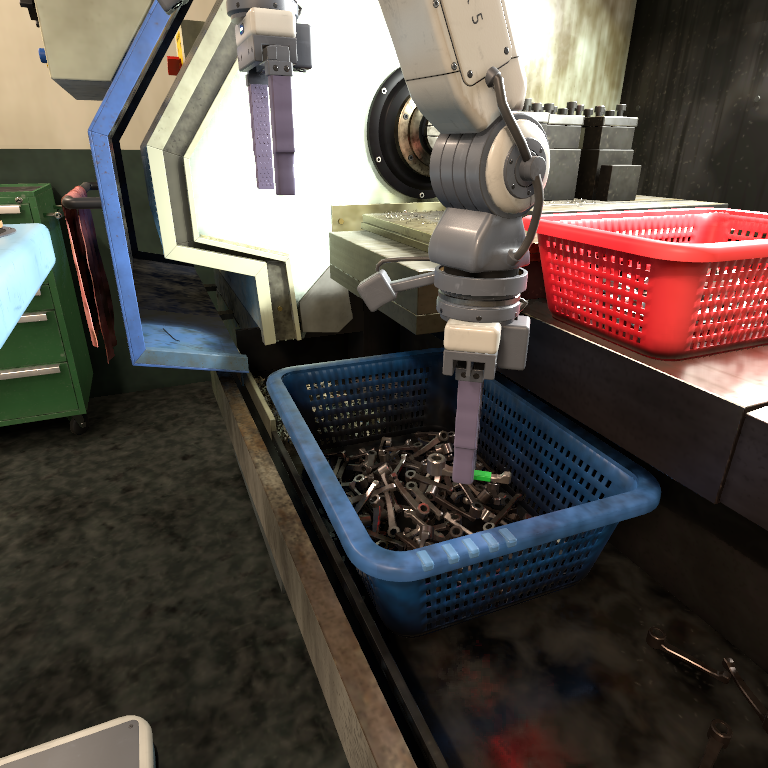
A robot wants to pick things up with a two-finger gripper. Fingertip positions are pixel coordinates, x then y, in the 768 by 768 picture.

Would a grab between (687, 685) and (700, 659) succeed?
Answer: No

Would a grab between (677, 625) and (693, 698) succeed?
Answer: No

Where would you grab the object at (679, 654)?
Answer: [[643, 630], [732, 691]]

